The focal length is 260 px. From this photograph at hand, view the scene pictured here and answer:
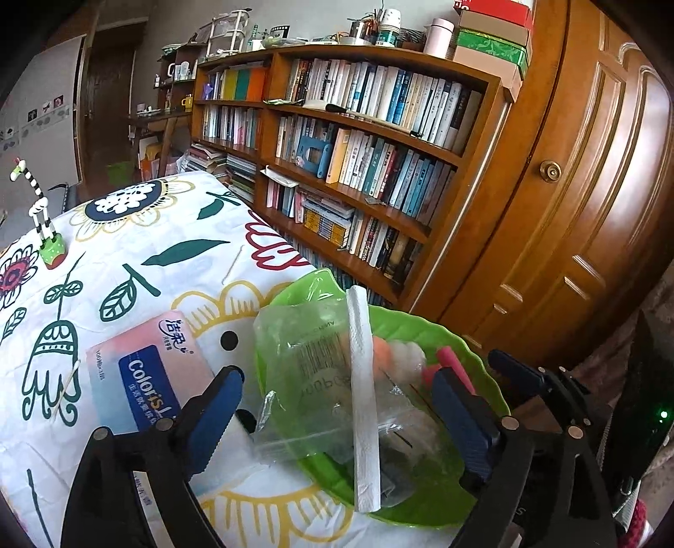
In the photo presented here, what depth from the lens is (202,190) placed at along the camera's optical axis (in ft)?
1.243

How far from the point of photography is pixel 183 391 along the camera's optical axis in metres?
0.124

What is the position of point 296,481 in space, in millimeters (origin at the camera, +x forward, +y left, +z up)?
(146, 29, -128)

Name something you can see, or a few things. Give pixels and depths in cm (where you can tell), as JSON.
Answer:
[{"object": "green pot", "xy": [51, 249]}, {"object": "green leaf-shaped tray", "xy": [405, 329], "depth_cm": 23.9}, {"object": "door", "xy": [590, 211]}, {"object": "wooden bookcase", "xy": [379, 169], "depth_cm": 77.2}, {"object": "clear zip bag", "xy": [312, 371]}]

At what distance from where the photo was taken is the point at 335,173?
0.839 metres

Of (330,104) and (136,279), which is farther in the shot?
(330,104)

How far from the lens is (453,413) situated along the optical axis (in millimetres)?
89

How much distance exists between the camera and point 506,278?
79.1 cm

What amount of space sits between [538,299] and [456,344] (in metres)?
0.808

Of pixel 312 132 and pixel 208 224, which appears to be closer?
pixel 208 224

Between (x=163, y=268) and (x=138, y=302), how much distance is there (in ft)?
0.175

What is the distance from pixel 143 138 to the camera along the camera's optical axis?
5.395 ft

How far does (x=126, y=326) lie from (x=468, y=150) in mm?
724

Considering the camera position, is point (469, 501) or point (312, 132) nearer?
point (469, 501)

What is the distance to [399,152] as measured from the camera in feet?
2.311

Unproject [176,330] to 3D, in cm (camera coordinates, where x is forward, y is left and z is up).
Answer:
(15.1, 11.0, -2.3)

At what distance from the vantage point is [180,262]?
25.6cm

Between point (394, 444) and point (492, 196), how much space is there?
84.9 centimetres
